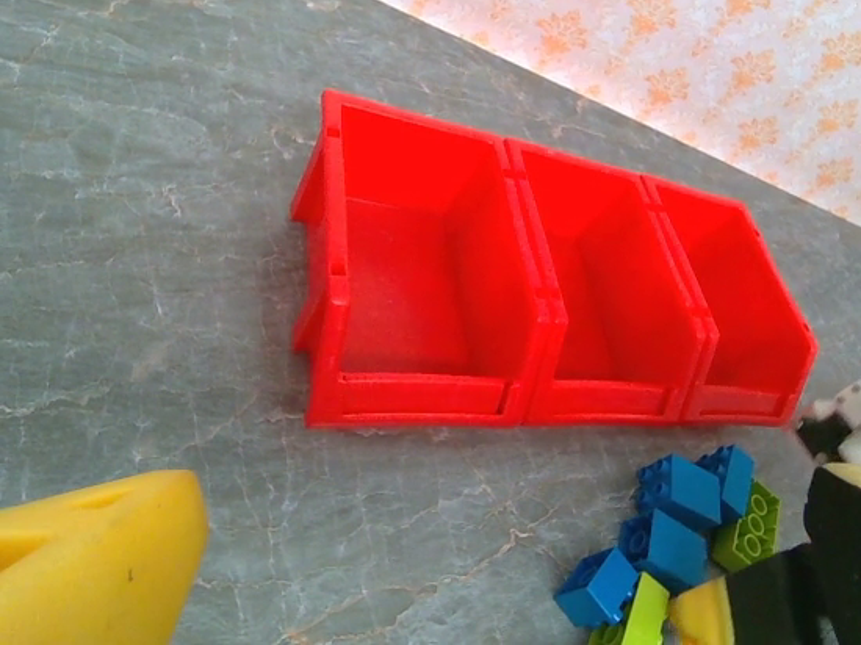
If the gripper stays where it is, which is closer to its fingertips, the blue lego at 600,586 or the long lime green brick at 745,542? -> the blue lego
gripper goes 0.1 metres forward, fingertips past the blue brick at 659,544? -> nope
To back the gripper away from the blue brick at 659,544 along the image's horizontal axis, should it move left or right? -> left
